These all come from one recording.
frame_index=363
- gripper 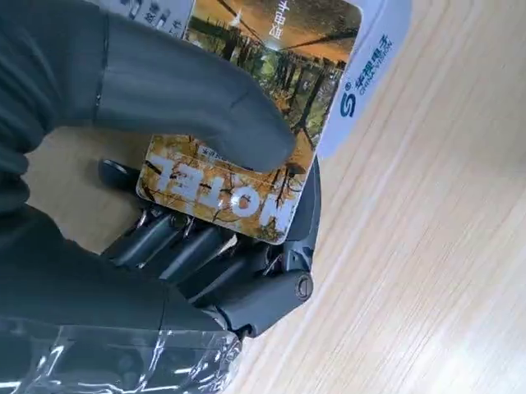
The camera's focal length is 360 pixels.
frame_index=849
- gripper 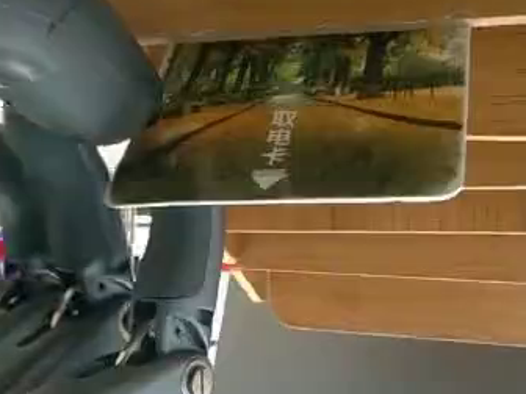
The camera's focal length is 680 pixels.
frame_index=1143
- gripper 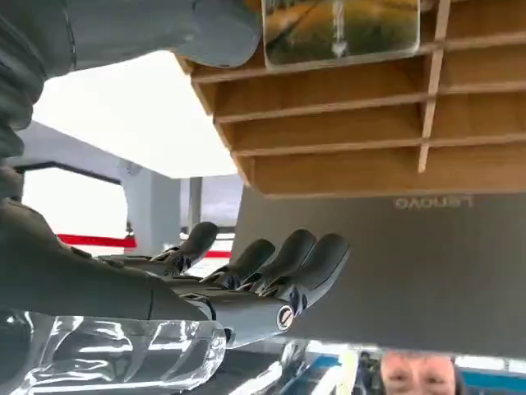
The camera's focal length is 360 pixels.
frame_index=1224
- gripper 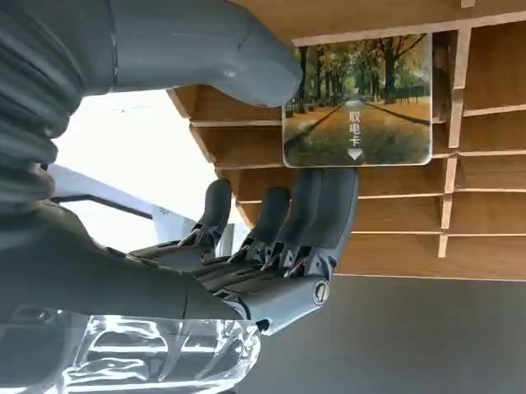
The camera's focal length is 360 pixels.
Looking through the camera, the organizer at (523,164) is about 5.5 inches away.
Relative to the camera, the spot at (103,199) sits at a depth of 126.6 inches.
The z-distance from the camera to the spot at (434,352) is 10.1 inches.
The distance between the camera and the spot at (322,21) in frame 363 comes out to 4.3 inches.
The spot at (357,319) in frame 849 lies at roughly 9.2 inches from the camera.
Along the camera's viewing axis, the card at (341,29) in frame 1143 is 5.0 inches out.
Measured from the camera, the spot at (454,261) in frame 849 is 8.0 inches away.
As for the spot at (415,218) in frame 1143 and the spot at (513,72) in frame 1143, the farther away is the spot at (415,218) in frame 1143.
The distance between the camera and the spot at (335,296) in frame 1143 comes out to 11.3 inches.
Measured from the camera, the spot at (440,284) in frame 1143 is 10.5 inches away.
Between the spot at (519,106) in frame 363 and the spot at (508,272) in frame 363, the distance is 4.4 inches.
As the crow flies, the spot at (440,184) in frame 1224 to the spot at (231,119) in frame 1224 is 3.7 inches.
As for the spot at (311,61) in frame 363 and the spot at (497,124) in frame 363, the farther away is the spot at (497,124) in frame 363.
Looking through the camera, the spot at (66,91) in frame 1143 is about 14.7 inches away.
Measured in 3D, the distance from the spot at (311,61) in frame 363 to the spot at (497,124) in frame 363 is 5.4 inches.
